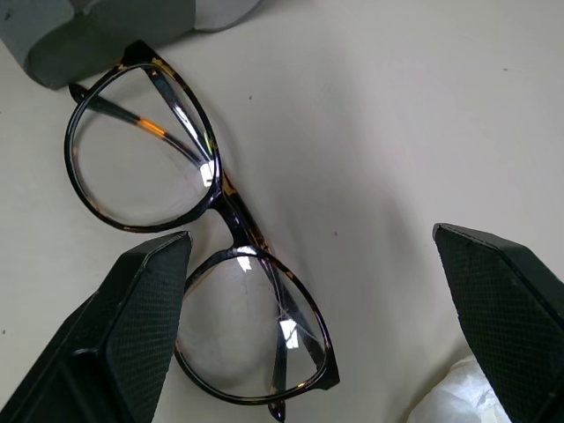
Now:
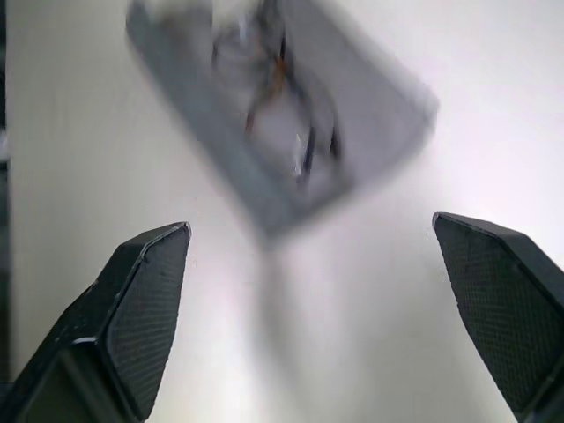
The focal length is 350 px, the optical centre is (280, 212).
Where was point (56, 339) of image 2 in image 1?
on the gripper
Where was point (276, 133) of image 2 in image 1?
out of view
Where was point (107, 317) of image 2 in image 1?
on the gripper
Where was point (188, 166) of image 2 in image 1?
out of view
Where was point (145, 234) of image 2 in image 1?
on the gripper
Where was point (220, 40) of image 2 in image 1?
out of view
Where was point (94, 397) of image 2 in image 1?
on the gripper
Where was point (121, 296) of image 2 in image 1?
on the gripper
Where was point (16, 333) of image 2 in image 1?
out of view
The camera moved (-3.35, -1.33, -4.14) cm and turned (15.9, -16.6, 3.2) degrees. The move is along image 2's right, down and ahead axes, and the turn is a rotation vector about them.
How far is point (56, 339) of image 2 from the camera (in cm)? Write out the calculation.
Match in image 1: it moves with the camera, so can't triangulate
Estimated depth ≈ 5.4 cm
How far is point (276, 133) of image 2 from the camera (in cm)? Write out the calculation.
Match in image 1: out of view, so can't triangulate
Estimated depth ≈ 21.4 cm
